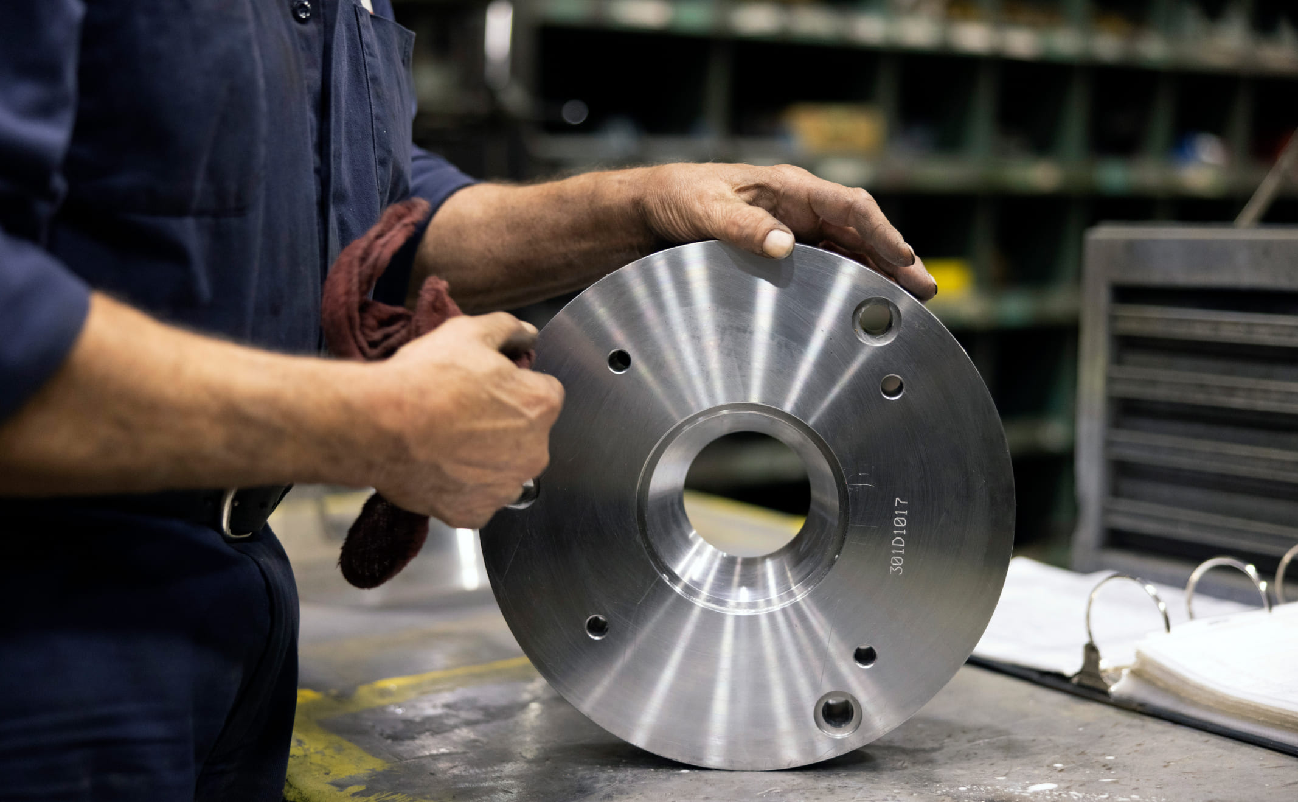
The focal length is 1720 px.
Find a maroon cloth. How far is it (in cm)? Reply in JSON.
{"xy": [379, 341], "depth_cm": 92.7}
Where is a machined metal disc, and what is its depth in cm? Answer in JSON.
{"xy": [786, 603], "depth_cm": 100.1}
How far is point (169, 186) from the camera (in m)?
0.878
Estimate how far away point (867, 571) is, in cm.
99.7
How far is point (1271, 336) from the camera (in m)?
1.356
